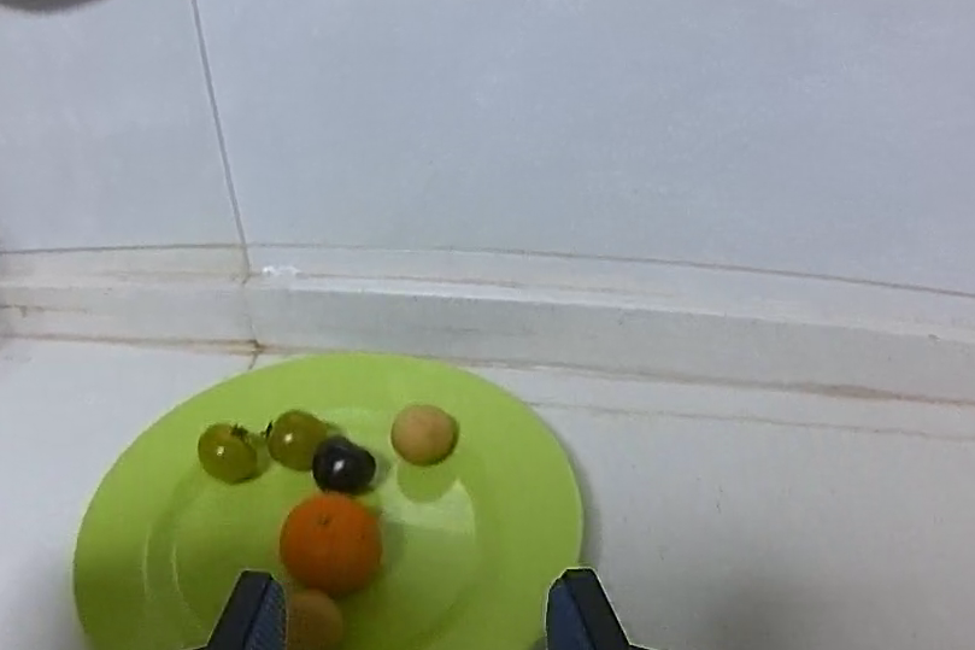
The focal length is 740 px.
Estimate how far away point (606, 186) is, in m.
0.341
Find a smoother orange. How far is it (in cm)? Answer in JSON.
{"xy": [328, 542], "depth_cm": 27.4}
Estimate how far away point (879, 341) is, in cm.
33.5
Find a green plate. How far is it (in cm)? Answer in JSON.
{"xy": [481, 531], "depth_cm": 30.4}
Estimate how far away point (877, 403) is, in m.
0.350
